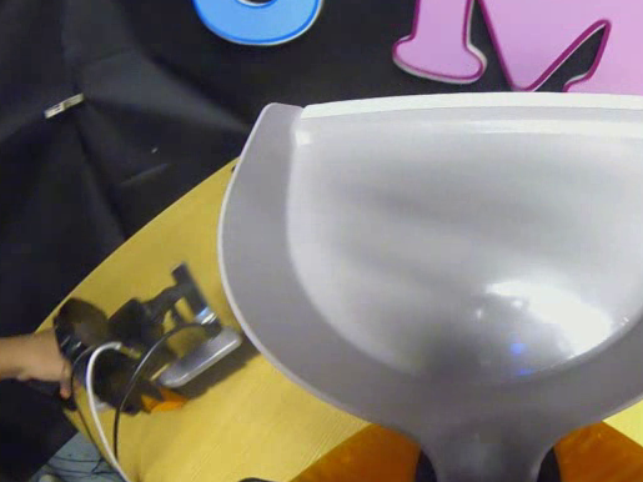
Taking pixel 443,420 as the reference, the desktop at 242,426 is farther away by 371 mm.
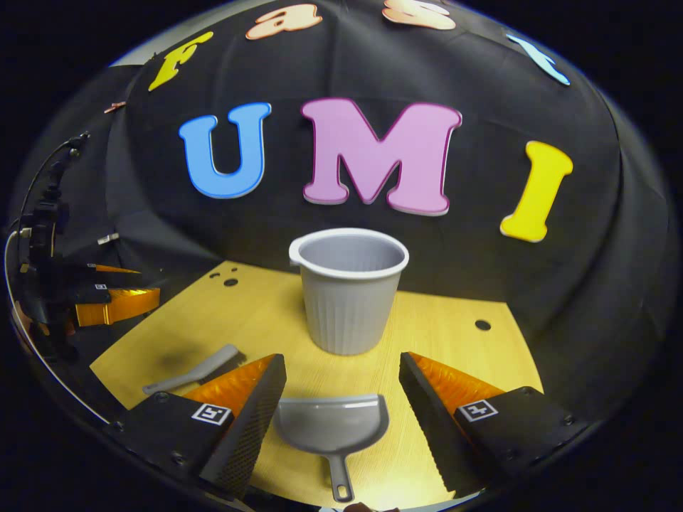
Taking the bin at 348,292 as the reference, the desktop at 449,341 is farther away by 140 mm.
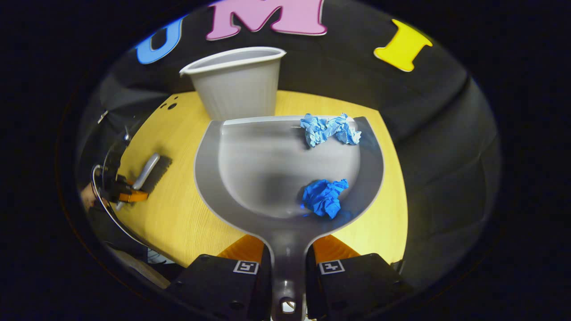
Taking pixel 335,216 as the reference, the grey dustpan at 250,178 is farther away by 34 mm.
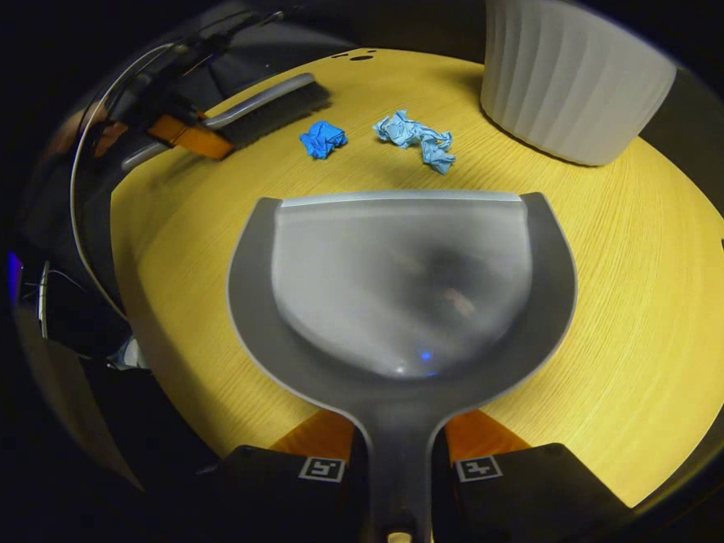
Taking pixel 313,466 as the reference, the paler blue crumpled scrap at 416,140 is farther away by 145 mm.
